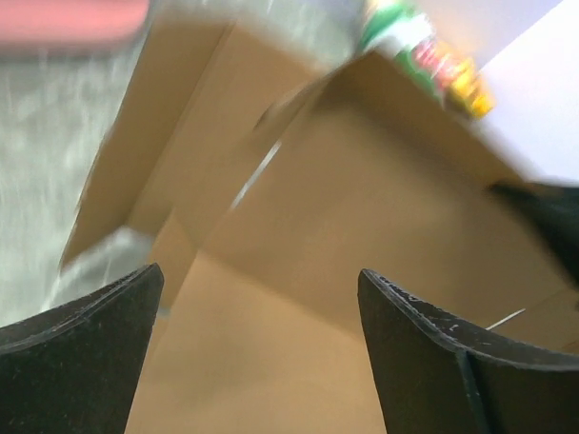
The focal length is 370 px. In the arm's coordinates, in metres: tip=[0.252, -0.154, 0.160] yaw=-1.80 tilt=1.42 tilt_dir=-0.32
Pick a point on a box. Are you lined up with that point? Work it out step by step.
Box: at (267, 209)
Where the gripper would land if lowered straight down: (157, 345)
Gap right in the picture ≈ 0.048 m
Gap up in the picture ≈ 0.092 m
Picture right, in the arm's axes = (cos(yaw), sin(yaw)) = (cos(-1.80), sin(-1.80)) = (-0.227, -0.974)
Picture up, in the arm's axes = (-sin(yaw), cos(yaw)) = (0.974, -0.227)
Move = gap right × picture right + gap up × picture up = 0.048 × (-0.227, -0.974) + 0.092 × (0.974, -0.227) = (0.079, -0.068) m
New position = tip + move = (0.252, -0.154) + (0.079, -0.068) = (0.331, -0.222) m
Length of the move = √(0.079² + (-0.068)²) = 0.104 m
Lined up (within 0.02 m)? 0.104 ≥ 0.02, so no
